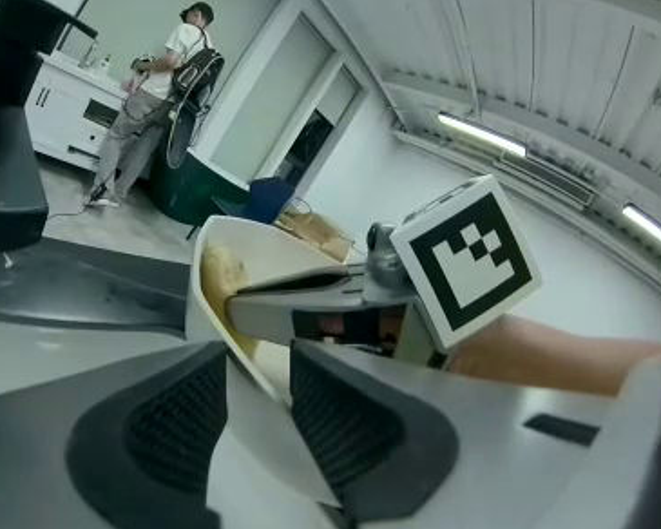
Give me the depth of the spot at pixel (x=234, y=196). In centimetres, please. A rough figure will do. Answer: roughly 219 cm
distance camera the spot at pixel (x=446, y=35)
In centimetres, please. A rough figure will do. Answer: roughly 212 cm
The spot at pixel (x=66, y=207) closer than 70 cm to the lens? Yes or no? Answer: no
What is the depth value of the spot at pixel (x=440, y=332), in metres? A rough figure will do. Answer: roughly 0.15 m
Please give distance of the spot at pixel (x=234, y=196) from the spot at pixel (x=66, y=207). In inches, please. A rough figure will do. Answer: roughly 53 in
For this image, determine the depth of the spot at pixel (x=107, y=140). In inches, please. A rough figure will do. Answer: roughly 52 in
